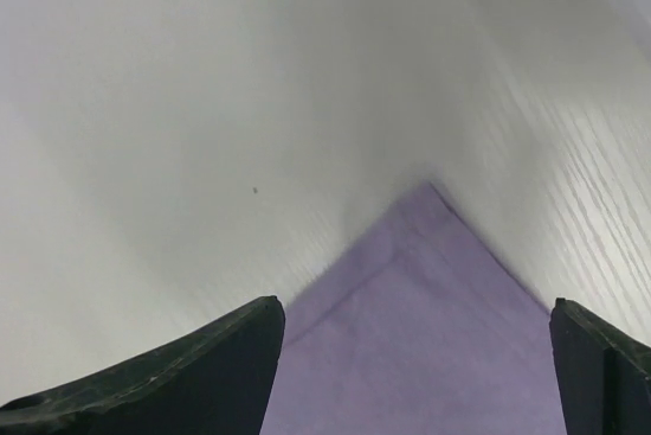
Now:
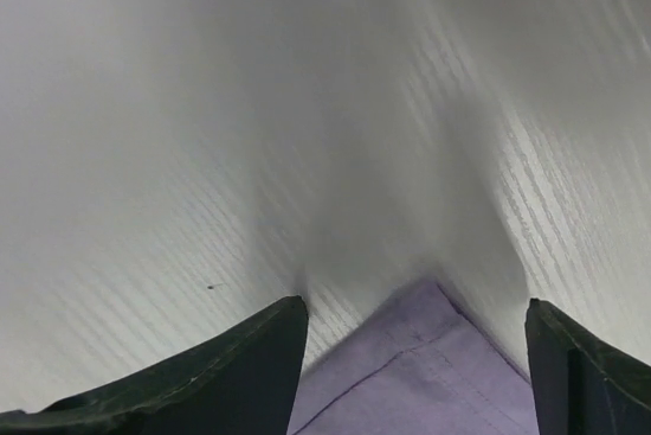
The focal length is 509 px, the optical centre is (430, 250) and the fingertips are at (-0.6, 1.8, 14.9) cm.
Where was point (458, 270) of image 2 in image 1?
[451, 174]
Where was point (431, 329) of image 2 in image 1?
[427, 224]
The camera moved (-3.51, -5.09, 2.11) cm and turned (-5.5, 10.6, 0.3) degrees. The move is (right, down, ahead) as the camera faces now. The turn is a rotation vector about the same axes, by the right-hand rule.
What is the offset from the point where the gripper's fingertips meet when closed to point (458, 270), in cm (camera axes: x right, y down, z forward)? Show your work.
Match in image 1: (451, 174)
Lens distortion: small
Corrected for the turn = (451, 174) rotated by (5.5, -10.6, -0.3) degrees = (355, 122)
Shift in y = 122 - 270 = -148 px
Pixels from centre = 122 - 250 = -128 px
Depth = (focal length * move down - pixels from centre * move ahead) / shift = (509 * (-5.09) - (-128) * 2.11) / (-148) = (-2590.81 - (-270.08)) / (-148) = -2320.73 / (-148) = 15.7 cm
Right of the camera = (x - centre x) * depth / focal length = (458 - 430) * 15.7 / 509 = 0.9 cm
Down from the camera = (y - centre y) * depth / focal length = (270 - 250) * 15.7 / 509 = 0.6 cm
From the fingertips = (right, down, depth) - fingertips = (0.9, 0.6, 15.7) - (-0.6, 1.8, 14.9) = (1.5, -1.2, 0.8) cm
Would the fingertips close on that exact spot? maybe
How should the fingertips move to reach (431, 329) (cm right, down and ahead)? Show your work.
Match in image 1: (427, 224)
Lens distortion: small
Corrected for the turn = (427, 224) rotated by (5.5, -10.6, -0.3) degrees = (331, 174)
Shift in y = 174 - 329 = -155 px
Pixels from centre = 174 - 250 = -76 px
Depth = (focal length * move down - pixels from centre * move ahead) / shift = (509 * (-5.09) - (-76) * 2.11) / (-155) = (-2590.81 - (-160.36)) / (-155) = -2430.45 / (-155) = 15.7 cm
Right of the camera = (x - centre x) * depth / focal length = (431 - 430) * 15.7 / 509 = 0.0 cm
Down from the camera = (y - centre y) * depth / focal length = (329 - 250) * 15.7 / 509 = 2.4 cm
From the fingertips = (right, down, depth) - fingertips = (0.0, 2.4, 15.7) - (-0.6, 1.8, 14.9) = (0.6, 0.6, 0.8) cm
Would the fingertips close on that exact spot? yes
